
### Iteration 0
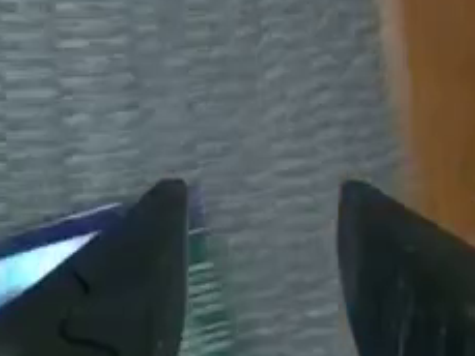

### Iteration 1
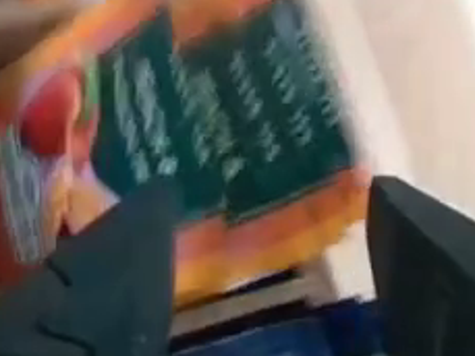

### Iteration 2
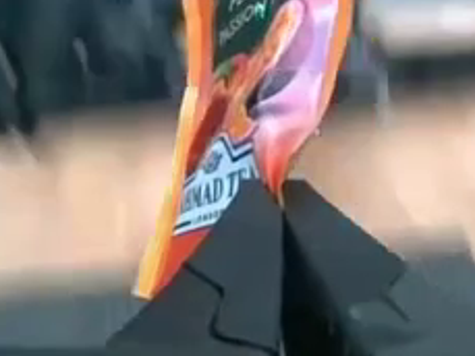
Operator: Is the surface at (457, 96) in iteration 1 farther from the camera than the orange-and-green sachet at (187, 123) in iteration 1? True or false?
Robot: true
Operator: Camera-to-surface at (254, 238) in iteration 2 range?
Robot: 85 millimeters
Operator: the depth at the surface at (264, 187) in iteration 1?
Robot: 137 millimeters
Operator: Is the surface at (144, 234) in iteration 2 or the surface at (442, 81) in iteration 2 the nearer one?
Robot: the surface at (144, 234) in iteration 2
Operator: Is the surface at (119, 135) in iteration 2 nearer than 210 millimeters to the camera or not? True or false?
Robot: false
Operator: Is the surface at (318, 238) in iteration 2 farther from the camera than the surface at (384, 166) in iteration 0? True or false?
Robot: false
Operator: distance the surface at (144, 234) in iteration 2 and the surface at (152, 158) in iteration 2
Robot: 85 millimeters
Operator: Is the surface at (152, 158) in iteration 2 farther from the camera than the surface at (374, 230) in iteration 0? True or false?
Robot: true
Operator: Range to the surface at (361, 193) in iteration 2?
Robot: 453 millimeters
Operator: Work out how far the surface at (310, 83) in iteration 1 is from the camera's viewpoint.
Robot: 138 millimeters
